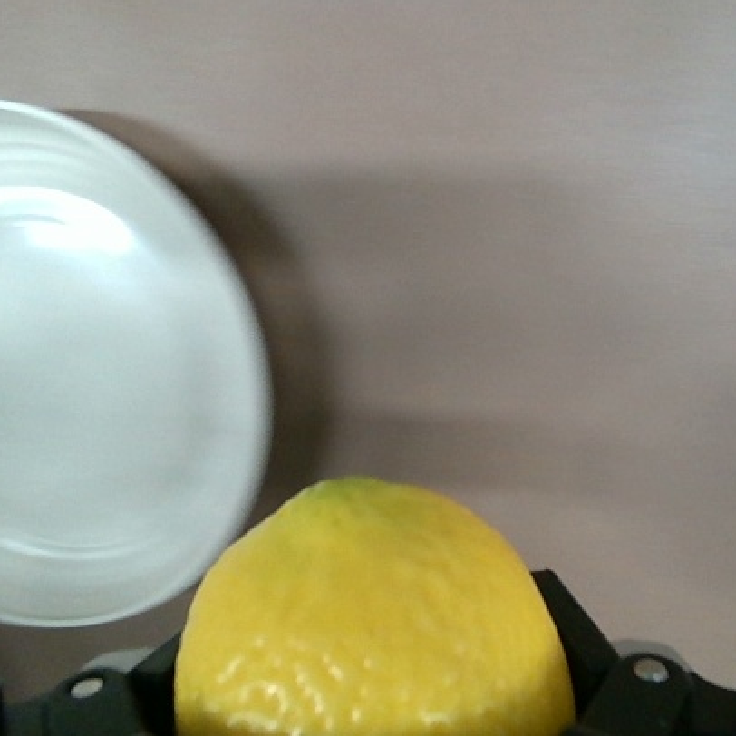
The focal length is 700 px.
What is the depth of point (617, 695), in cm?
10.2
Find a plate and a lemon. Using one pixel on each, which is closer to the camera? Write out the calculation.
Plate: at (66, 374), depth ≈ 26.5 cm
Lemon: at (372, 628), depth ≈ 10.4 cm
Compare the depths: 10.4 < 26.5
Answer: lemon
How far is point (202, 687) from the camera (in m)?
0.103
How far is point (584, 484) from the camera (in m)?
0.260
